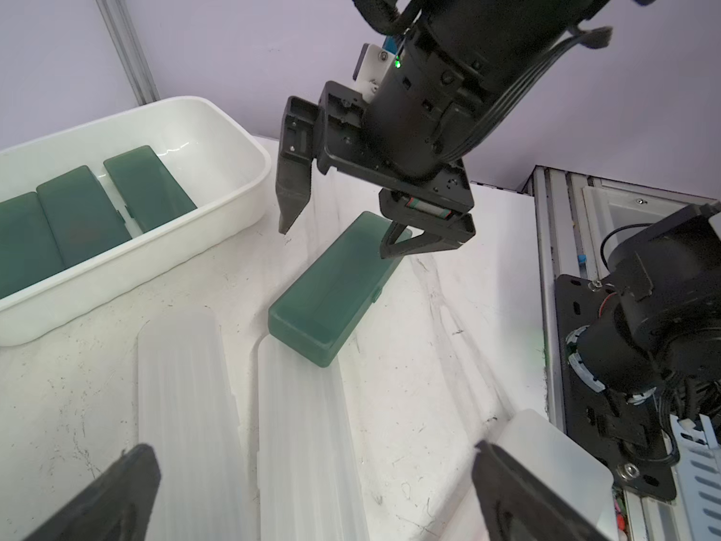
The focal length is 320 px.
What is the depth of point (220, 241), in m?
0.404
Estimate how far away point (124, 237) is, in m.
0.368
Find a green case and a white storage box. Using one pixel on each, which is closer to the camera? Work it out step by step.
Green case: pixel (317, 312), depth: about 29.4 cm
White storage box: pixel (216, 159), depth: about 49.1 cm
Compare the depths: 29.4 < 49.1
Answer: green case
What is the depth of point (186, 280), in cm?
37.3
